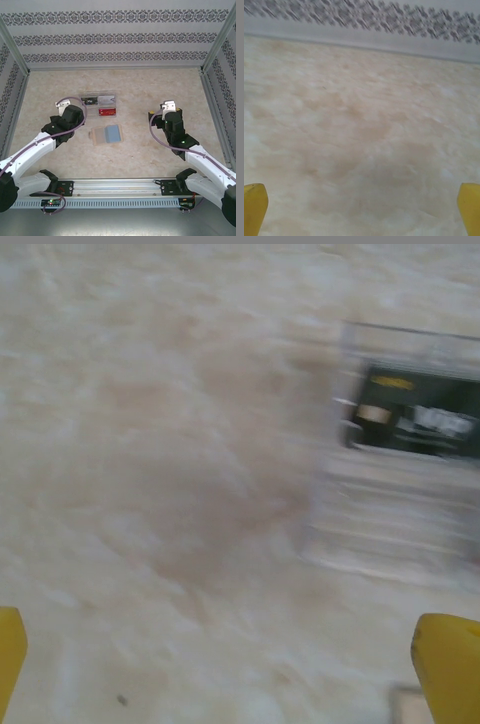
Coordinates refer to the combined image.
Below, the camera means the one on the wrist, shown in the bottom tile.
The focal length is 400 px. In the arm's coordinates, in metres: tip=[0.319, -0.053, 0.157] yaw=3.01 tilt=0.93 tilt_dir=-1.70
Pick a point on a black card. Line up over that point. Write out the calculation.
Black card: at (428, 424)
Where the gripper would land: (218, 664)
Gap right in the image ≈ 0.109 m
Gap up in the image ≈ 0.110 m
Image right, in the arm's axes = (cos(yaw), sin(yaw)) = (cos(3.01), sin(3.01)) = (-0.991, 0.131)
Image up, in the arm's axes = (-sin(yaw), cos(yaw)) = (-0.131, -0.991)
Move = gap right · image right + gap up · image up = 0.109 · (-0.991, 0.131) + 0.110 · (-0.131, -0.991) = (-0.122, -0.095) m
Target = tip + move = (0.319, -0.053) + (-0.122, -0.095) = (0.197, -0.148) m
Length of the move = √((-0.122)² + (-0.095)²) = 0.155 m
Lined up before the move (within 0.02 m)? 0.155 ≥ 0.02, so no
